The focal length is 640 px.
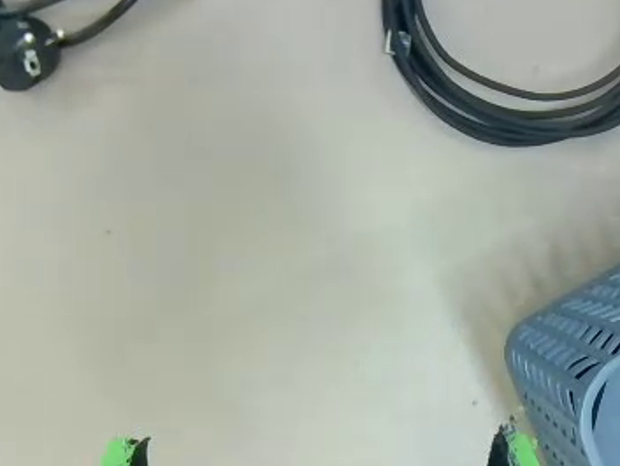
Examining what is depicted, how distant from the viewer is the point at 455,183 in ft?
1.089

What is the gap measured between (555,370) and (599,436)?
0.393 feet

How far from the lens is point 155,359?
33.2cm

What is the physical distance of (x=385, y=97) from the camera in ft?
1.081

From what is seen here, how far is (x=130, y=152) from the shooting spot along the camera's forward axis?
1.075 feet

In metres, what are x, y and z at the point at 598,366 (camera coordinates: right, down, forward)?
(0.107, 0.048, 0.215)

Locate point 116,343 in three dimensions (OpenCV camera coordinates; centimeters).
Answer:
(-10.5, 5.9, 33.2)

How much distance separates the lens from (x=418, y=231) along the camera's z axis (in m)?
0.333

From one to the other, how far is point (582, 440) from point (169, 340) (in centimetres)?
21.5

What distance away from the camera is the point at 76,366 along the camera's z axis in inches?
13.06

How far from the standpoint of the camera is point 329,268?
33.2cm

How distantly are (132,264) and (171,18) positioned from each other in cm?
13.4

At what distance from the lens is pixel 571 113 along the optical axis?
32.2cm

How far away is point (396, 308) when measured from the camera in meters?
0.334

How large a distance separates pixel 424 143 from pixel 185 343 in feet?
0.544

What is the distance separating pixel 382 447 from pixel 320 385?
5.0 cm

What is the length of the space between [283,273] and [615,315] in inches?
6.59

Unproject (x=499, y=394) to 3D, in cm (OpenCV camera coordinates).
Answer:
(10.6, 9.0, 33.7)
